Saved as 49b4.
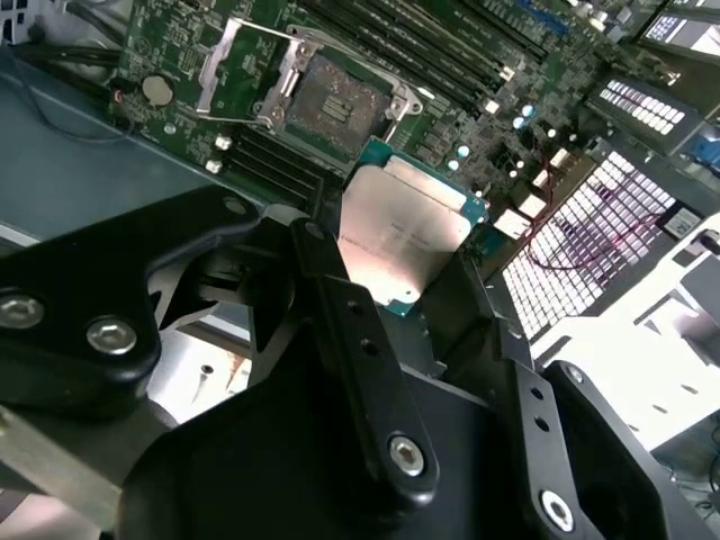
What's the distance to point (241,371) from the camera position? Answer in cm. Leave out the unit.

49.0

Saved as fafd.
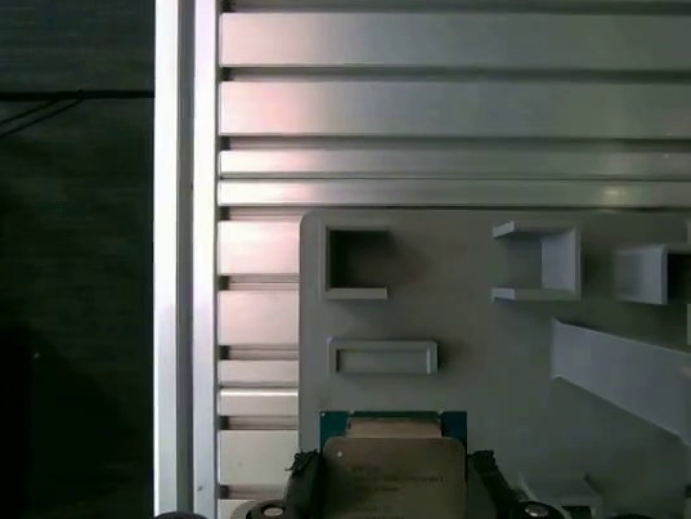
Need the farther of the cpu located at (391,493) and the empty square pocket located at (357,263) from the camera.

empty square pocket

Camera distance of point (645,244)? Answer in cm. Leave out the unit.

28.1

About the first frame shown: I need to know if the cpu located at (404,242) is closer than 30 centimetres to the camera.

yes

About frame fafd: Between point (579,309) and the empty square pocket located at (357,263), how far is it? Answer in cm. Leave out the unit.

12.7

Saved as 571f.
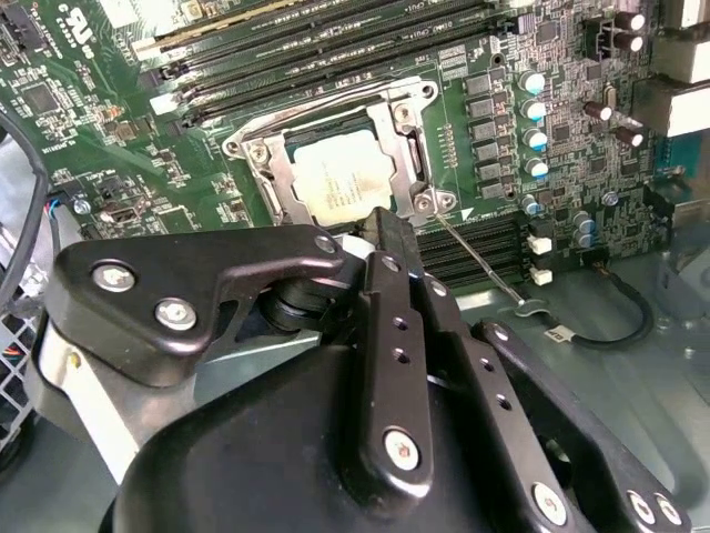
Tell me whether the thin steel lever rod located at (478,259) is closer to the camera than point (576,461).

no

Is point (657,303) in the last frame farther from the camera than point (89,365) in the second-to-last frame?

no

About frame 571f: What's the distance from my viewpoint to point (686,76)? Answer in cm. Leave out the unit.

17.0

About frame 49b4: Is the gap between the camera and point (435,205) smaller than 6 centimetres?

no

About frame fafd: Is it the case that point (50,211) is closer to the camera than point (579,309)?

no

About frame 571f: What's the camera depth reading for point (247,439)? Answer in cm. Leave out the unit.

6.1

